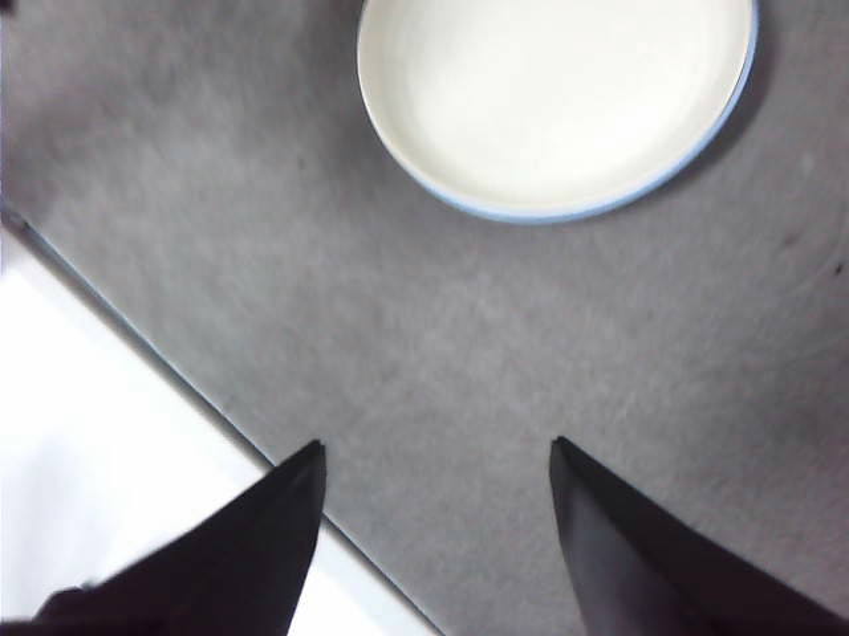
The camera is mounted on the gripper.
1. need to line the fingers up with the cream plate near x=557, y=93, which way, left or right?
right
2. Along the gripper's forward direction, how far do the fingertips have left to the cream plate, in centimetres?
24.7 cm
